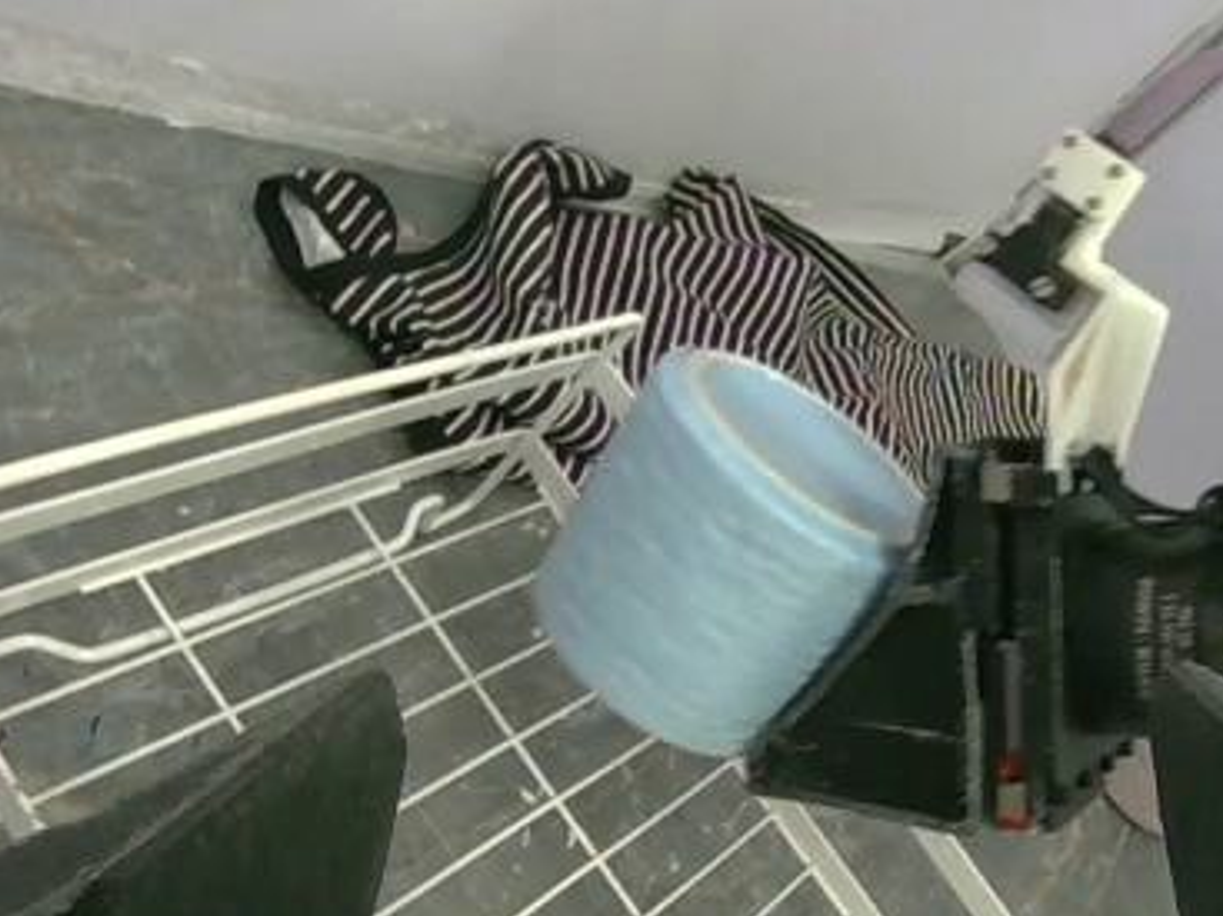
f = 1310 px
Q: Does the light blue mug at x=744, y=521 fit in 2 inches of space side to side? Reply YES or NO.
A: NO
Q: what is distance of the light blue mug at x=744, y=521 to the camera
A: approx. 33.8 centimeters
